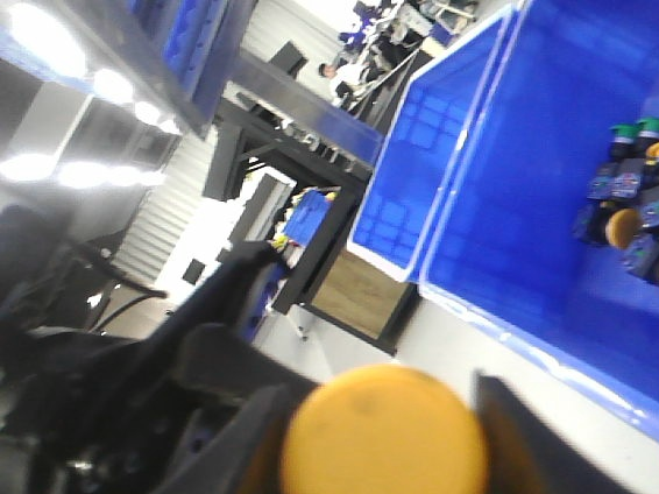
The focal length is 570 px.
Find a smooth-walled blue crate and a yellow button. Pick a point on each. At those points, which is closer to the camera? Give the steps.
Smooth-walled blue crate: at (397, 216), depth ~ 101.6 cm
Yellow button: at (384, 457), depth ~ 9.8 cm
Comparison: 9.8 < 101.6
Answer: yellow button
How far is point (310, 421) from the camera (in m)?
0.100
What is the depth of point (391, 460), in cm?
9.7
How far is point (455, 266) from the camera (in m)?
0.584
